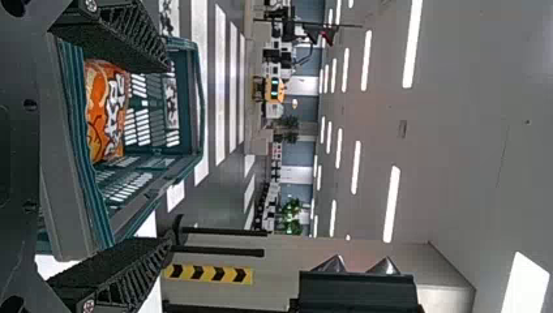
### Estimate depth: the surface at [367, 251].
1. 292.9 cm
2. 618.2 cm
1

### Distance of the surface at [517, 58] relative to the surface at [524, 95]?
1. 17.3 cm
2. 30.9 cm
2

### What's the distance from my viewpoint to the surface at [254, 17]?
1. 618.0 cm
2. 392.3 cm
1

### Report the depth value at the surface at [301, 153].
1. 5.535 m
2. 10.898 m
2

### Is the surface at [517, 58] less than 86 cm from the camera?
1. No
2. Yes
1

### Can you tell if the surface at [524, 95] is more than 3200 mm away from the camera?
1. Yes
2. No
2

